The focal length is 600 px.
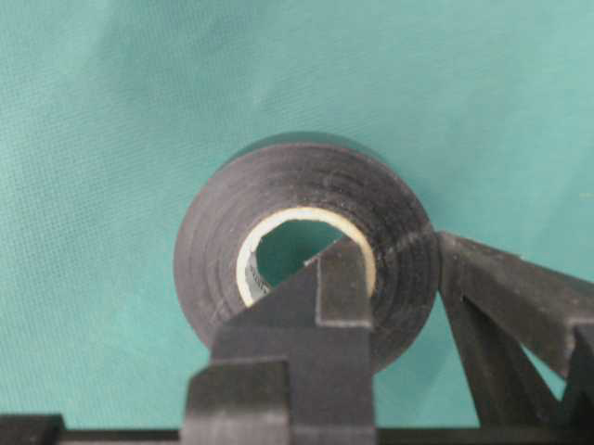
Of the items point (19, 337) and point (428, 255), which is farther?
point (19, 337)

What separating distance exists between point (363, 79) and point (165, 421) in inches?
5.21

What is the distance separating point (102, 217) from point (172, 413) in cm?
6.8

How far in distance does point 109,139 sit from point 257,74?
0.172 ft

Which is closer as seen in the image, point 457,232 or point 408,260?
point 408,260

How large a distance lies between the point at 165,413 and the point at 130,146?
8.8 cm

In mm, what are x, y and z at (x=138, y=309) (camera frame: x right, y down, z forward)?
(-50, 25, 194)

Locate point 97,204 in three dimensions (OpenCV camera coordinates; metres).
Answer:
(-0.062, -0.009, 0.191)

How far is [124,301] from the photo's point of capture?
193 millimetres

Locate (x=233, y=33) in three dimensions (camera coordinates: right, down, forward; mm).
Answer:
(-20, -65, 197)

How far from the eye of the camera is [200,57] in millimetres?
196

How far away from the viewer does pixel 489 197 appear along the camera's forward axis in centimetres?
21.6

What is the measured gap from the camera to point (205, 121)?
7.74 inches

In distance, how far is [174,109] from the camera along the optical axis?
195mm

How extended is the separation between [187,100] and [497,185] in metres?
0.113

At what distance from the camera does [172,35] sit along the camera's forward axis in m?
0.194

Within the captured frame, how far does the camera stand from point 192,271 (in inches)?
6.24

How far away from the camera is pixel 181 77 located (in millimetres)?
195

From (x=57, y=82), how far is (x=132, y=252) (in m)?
0.058

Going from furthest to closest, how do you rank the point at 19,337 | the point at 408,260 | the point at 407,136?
the point at 407,136
the point at 19,337
the point at 408,260

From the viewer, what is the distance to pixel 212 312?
15.9 cm

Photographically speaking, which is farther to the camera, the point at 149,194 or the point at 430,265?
the point at 149,194

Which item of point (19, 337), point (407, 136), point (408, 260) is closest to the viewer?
point (408, 260)
